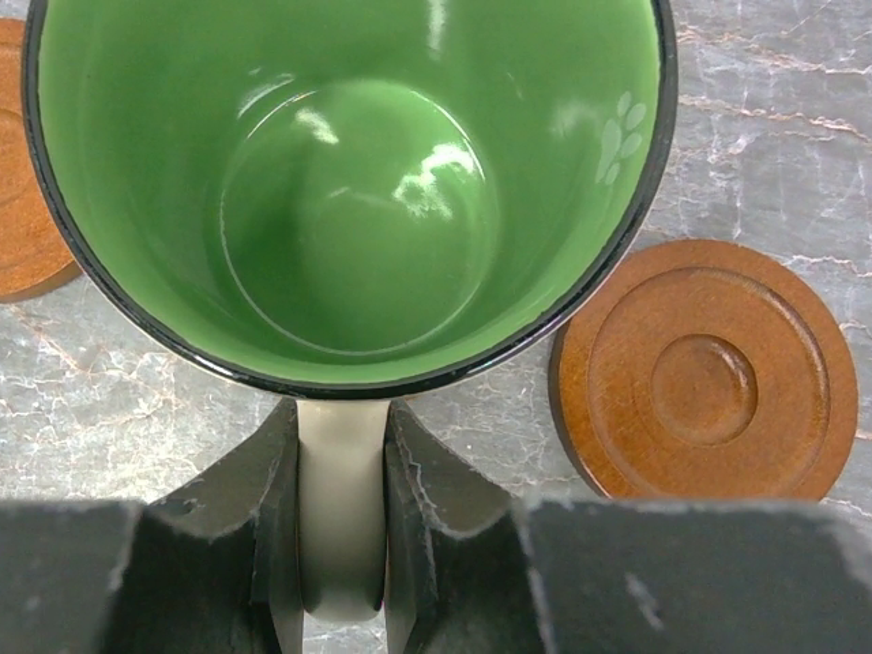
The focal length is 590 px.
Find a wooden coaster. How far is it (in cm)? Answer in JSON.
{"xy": [703, 384], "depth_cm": 21.5}
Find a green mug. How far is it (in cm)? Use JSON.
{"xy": [350, 176], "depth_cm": 15.6}
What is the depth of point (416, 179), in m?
0.156
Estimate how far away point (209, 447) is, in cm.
21.5
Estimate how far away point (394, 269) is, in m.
0.156
